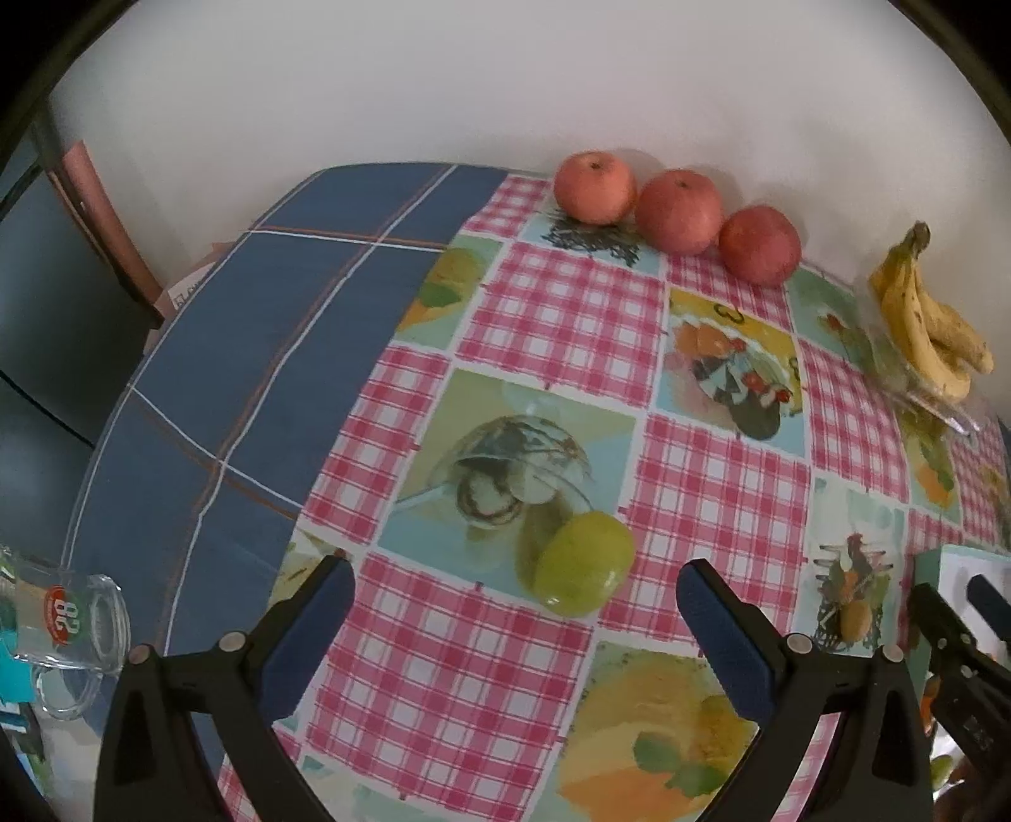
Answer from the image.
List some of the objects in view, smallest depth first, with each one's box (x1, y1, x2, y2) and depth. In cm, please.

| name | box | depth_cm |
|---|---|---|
| green fruit | [533, 511, 636, 617] | 15.0 |
| red apple | [718, 205, 802, 287] | 22.6 |
| red apple | [636, 169, 723, 255] | 23.4 |
| red apple | [554, 151, 636, 225] | 24.9 |

